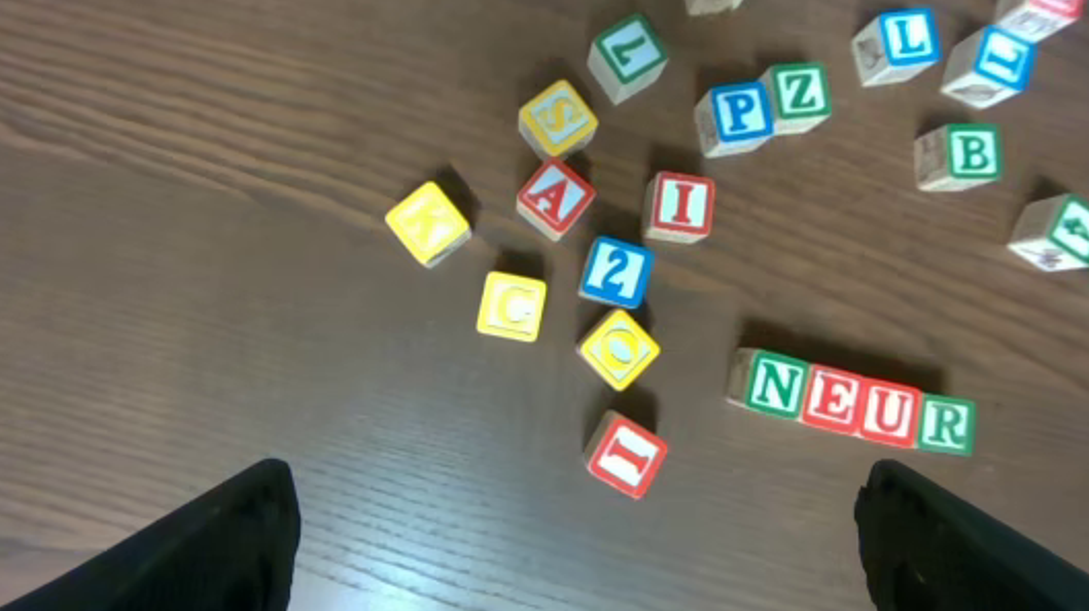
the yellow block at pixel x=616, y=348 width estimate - 0.030 meters.
